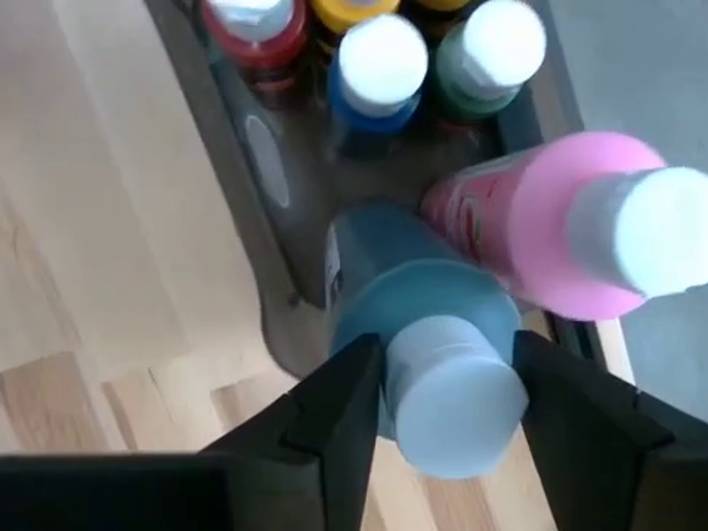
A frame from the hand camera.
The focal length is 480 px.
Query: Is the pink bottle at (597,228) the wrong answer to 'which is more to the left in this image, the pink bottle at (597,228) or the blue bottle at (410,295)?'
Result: yes
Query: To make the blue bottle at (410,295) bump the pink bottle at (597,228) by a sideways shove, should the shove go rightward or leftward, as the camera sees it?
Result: rightward
